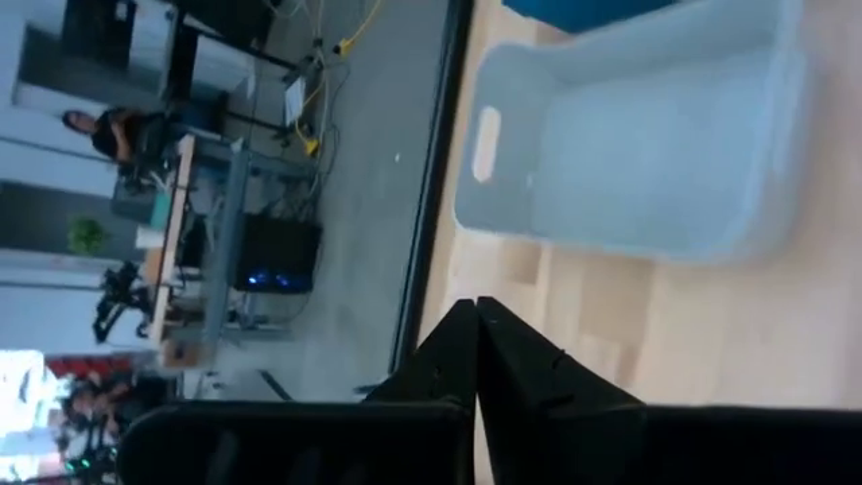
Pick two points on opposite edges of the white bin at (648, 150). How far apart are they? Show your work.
Physical size ≈ 19.7 cm
Opposite edges: (472, 117), (804, 133)
Size in the image = √((804 − 472)² + (133 − 117)²) = 332 px
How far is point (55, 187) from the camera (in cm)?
337.9
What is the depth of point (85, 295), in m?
3.493
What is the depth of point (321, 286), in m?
2.744
